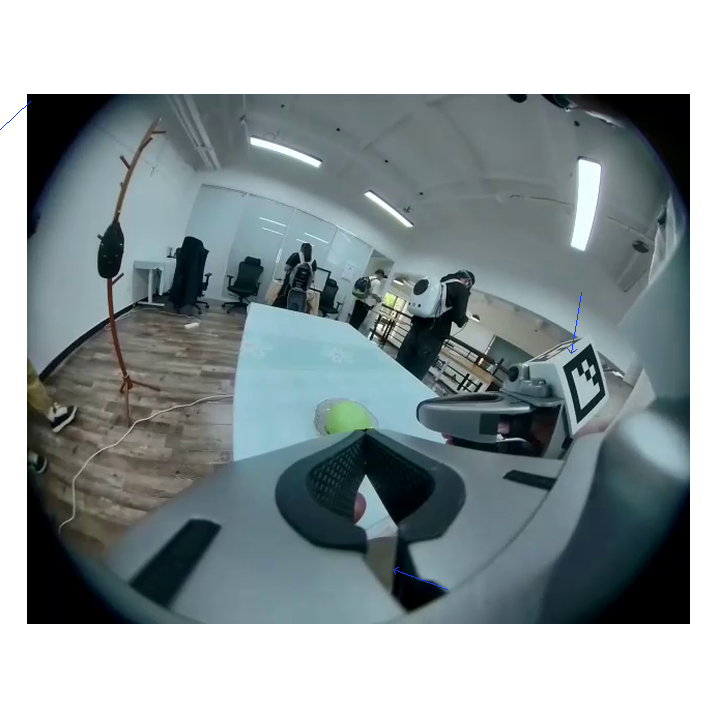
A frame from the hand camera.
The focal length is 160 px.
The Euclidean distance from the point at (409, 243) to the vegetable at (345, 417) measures 5.5 metres.
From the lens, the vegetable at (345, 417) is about 0.3 metres away.
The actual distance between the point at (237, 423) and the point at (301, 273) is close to 2.5 metres.
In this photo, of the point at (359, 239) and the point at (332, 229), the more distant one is the point at (359, 239).
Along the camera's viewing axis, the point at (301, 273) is 2.2 metres out.
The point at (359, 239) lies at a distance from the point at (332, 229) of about 0.8 metres.
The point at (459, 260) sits 3.0 metres from the camera.
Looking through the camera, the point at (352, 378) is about 0.6 metres away.
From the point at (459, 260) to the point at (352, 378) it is 4.2 metres.
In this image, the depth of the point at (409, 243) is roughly 4.1 metres.
